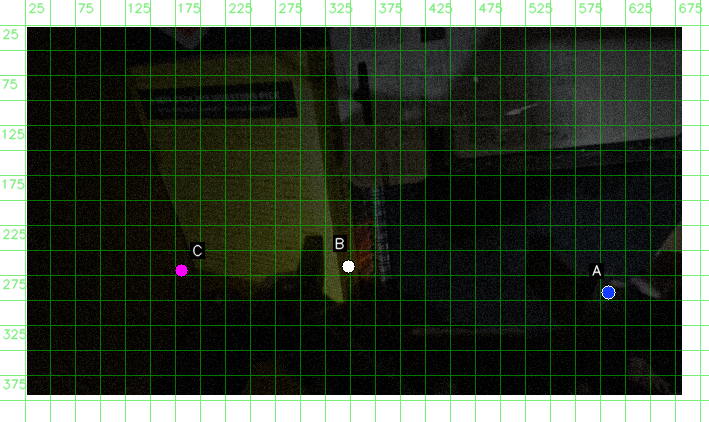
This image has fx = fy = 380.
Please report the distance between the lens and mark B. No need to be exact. 253 millimeters.
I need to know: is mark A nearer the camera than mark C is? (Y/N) Y.
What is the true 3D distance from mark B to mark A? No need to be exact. 164 millimeters.
